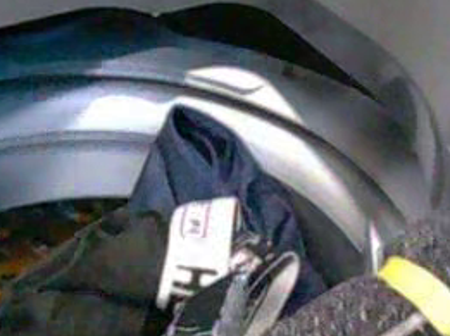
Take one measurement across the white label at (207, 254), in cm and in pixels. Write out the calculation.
True span ≈ 3.1 cm
Edge pixels: (167, 247), (230, 258)
Apparent span = √((230 - 167)² + (258 - 247)²) = 64 px
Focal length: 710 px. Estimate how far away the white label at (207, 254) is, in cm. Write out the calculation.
Distance from the camera = focal length · true span / apparent span = 710 · 3.1 / 64 = 34.4 cm
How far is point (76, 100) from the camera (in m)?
0.423
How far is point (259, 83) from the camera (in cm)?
41.4
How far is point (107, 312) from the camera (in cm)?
32.3
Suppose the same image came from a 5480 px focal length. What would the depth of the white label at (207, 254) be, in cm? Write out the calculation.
Distance from the camera = focal length · true span / apparent span = 5480 · 3.1 / 64 = 265.4 cm
